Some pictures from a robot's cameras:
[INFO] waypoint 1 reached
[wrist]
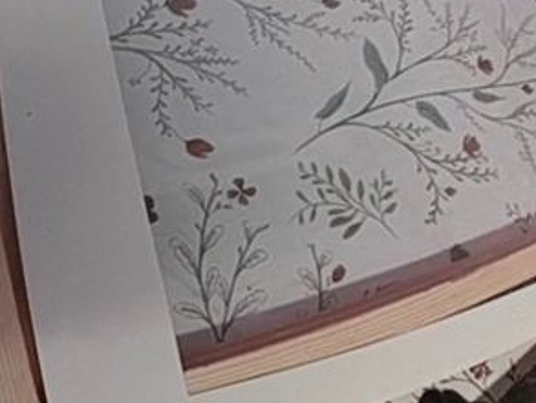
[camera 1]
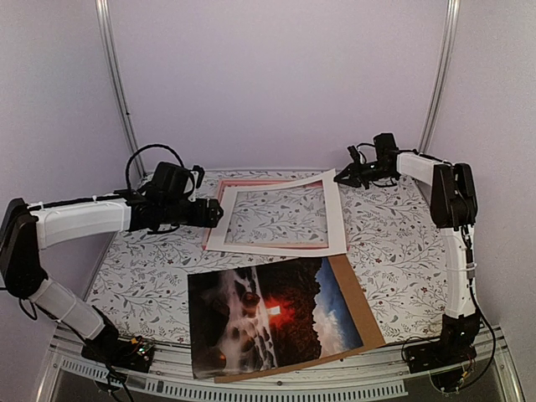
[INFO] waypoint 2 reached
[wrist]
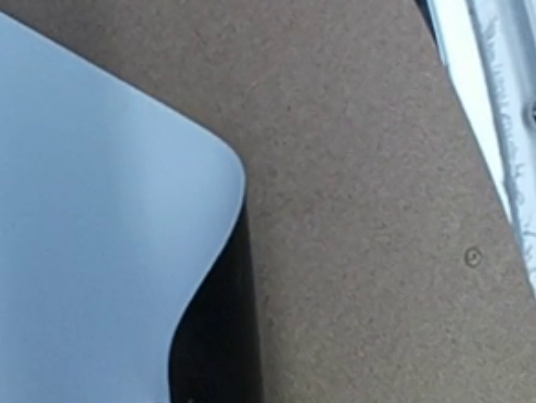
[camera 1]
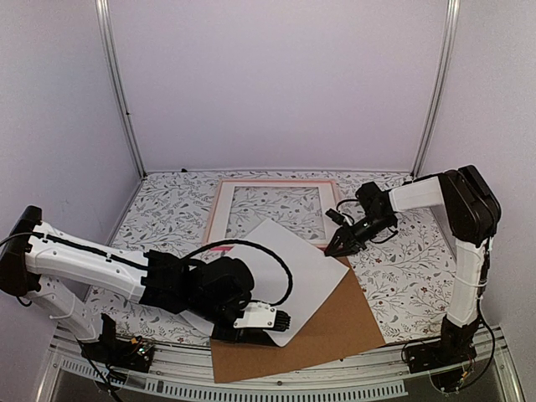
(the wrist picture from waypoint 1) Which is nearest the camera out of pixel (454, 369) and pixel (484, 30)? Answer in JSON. {"result": "pixel (454, 369)"}
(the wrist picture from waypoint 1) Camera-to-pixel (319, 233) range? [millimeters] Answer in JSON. {"result_mm": 275}
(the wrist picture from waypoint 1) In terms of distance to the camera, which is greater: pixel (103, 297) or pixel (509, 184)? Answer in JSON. {"result": "pixel (509, 184)"}
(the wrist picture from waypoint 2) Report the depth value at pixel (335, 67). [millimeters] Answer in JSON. {"result_mm": 164}
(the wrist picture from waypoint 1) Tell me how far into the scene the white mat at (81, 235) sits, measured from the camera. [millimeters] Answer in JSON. {"result_mm": 241}
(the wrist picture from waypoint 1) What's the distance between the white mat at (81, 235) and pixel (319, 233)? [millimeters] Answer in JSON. {"result_mm": 102}
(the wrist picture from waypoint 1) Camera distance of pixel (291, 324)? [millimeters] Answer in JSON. {"result_mm": 251}
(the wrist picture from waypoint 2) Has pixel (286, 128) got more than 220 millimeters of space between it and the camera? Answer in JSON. {"result": false}
